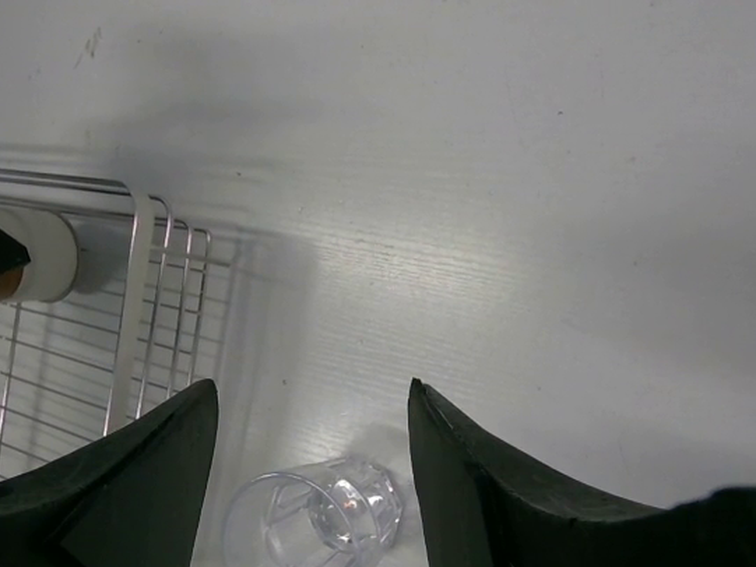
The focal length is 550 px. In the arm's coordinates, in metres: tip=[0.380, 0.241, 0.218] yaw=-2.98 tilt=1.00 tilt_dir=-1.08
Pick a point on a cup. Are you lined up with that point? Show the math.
Cup: pixel (310, 528)
Spot straight below the gripper: (475, 372)
Gap right in the image: about -0.108 m
Gap up in the image: about -0.106 m
Image right, in the arm's axes = (cos(yaw), sin(yaw)) = (cos(-2.98), sin(-2.98)) = (-0.987, -0.161)
Image up, in the arm's axes = (-sin(yaw), cos(yaw)) = (0.161, -0.987)
Move = gap right * image right + gap up * image up = -0.108 * (-0.987, -0.161) + (-0.106) * (0.161, -0.987) = (0.090, 0.122) m
Goal = tip + move = (0.380, 0.241) + (0.090, 0.122) = (0.470, 0.363) m
Distance to move = sqrt(0.090^2 + 0.122^2) = 0.152 m
Lined up (within 0.02 m)? 0.152 >= 0.02, so no
